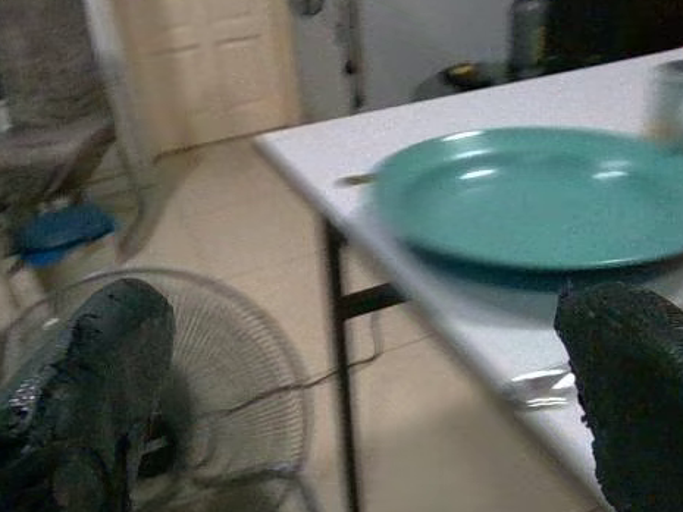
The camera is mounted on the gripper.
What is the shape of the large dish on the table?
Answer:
Round
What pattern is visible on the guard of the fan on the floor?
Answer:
Fine, closely spaced wire lines
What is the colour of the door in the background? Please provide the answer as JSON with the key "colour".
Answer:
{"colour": "beige"}
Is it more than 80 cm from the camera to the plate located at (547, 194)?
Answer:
No
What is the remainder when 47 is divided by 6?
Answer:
The remainder when 47 is divided by 6 is 5.
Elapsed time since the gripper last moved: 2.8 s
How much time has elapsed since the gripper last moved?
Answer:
The elapsed time since the gripper last moved is 2.8 seconds.
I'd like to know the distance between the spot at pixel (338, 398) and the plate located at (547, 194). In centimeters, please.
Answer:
47.7 cm
